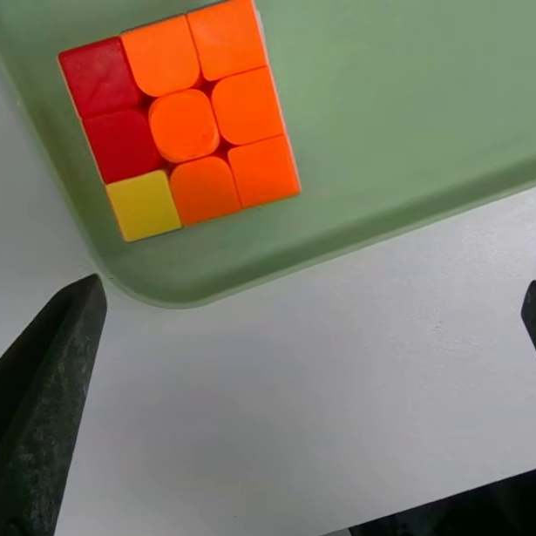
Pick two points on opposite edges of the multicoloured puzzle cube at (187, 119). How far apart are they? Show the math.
Real size ≈ 5.4 cm
Endpoints: (91, 148), (276, 93)
Size in the image = √((276 - 91)² + (148 - 93)²) = 193 px
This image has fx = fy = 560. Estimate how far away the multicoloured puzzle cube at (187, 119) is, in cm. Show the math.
Depth = focal length × real size / size in the image = 560 × 5.4 / 193 = 15.7 cm
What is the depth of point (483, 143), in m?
0.22
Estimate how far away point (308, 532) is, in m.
0.28
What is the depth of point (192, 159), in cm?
16.2
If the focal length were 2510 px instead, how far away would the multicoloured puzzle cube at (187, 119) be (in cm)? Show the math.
Depth = focal length × real size / size in the image = 2510 × 5.4 / 193 = 70.2 cm
